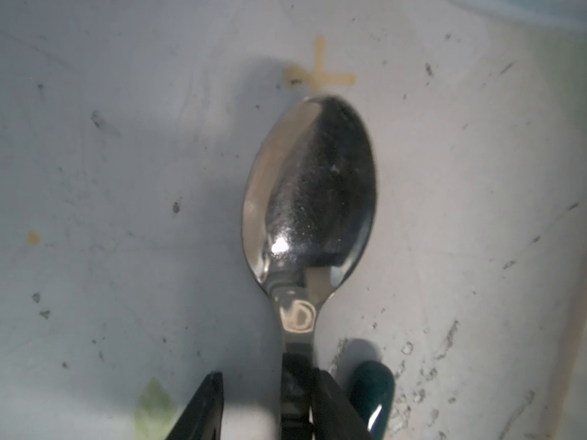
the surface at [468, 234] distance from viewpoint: 10.0 cm
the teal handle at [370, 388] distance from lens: 9.3 cm
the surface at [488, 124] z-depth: 9.7 cm
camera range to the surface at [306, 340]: 8.6 cm
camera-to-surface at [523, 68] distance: 9.7 cm
